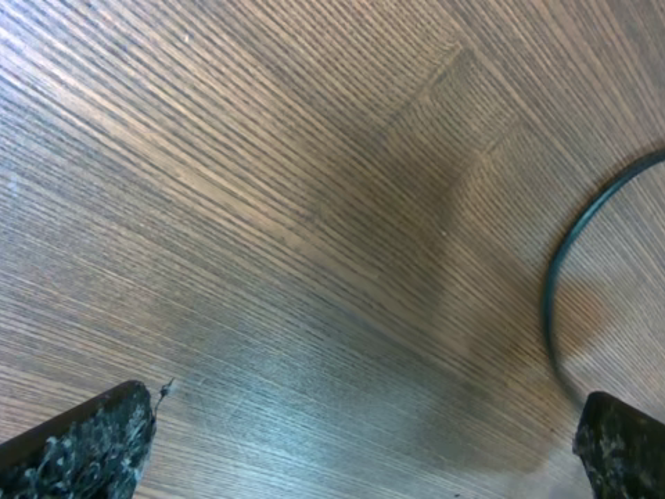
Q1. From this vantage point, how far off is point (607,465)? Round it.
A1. Approximately 8 cm.

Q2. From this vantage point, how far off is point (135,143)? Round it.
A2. Approximately 14 cm.

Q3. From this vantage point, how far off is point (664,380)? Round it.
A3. Approximately 28 cm.

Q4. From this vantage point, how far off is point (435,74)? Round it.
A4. Approximately 15 cm.

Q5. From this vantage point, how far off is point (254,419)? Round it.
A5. Approximately 20 cm.

